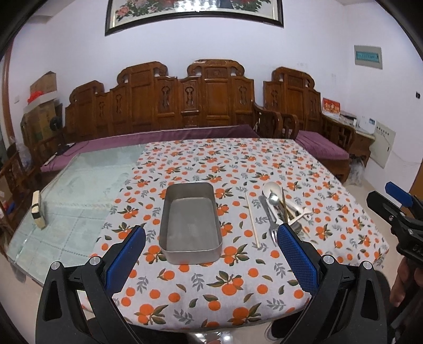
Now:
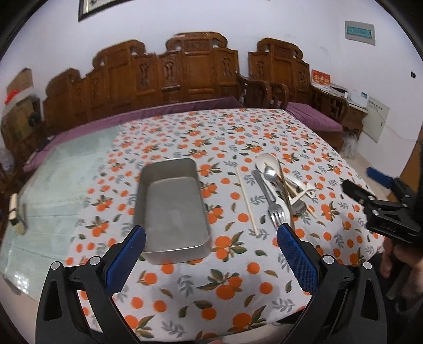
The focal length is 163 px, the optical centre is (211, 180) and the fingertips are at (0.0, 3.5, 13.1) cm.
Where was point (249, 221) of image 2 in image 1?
[253, 237]
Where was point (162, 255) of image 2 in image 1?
[180, 257]
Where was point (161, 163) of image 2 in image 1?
[184, 184]
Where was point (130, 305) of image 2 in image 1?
[148, 296]
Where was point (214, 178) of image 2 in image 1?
[227, 200]
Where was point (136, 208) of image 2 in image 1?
[160, 220]
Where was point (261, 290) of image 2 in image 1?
[258, 290]
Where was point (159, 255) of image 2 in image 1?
[177, 256]
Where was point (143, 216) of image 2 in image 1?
[166, 226]
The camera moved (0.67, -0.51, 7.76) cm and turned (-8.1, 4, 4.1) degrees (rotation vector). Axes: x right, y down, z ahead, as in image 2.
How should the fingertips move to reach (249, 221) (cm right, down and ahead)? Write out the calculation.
Match in image 1: (253, 237)
Lens distortion: too large to triangulate
Depth: about 29.5 cm
Right of the camera: about 7.3 cm
Down from the camera: about 7.9 cm
Offset = (right, down, depth) - fingertips = (7.3, 7.9, 29.5) - (0.0, 3.5, 13.1) = (7.3, 4.4, 16.4) cm
Is that point where the fingertips would close? no
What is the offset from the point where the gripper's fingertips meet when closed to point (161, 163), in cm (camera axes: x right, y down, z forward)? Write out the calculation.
Match in image 1: (184, 184)
Lens distortion: too large to triangulate
Depth: about 35.1 cm
Right of the camera: about -11.0 cm
Down from the camera: about -3.7 cm
Offset = (right, down, depth) - fingertips = (-11.0, -3.7, 35.1) - (0.0, 3.5, 13.1) = (-11.0, -7.2, 22.0) cm
Is that point where the fingertips would close? no
